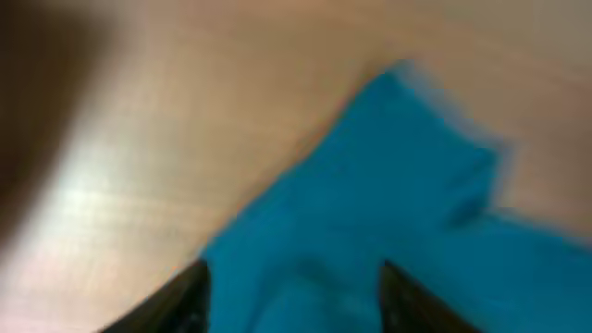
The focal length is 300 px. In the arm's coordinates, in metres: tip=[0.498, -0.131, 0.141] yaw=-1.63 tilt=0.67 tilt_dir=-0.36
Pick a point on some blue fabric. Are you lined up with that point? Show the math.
Blue fabric: pixel (383, 198)
Where the gripper would land if lowered vertically: (251, 241)
Error right in the picture ~ 0.116 m
Error up in the picture ~ 0.038 m
Picture right, in the arm's axes = (cos(yaw), sin(yaw)) = (cos(-1.63), sin(-1.63)) = (-0.059, -0.998)
Picture up, in the arm's axes = (-sin(yaw), cos(yaw)) = (0.998, -0.059)
Move = error right * picture right + error up * picture up = 0.116 * (-0.059, -0.998) + 0.038 * (0.998, -0.059) = (0.031, -0.118) m
Goal = tip + move = (0.498, -0.131) + (0.031, -0.118) = (0.529, -0.249) m
Distance to move = sqrt(0.031**2 + (-0.118)**2) = 0.122 m
Lined up (within 0.02 m)? 0.122 >= 0.02, so no
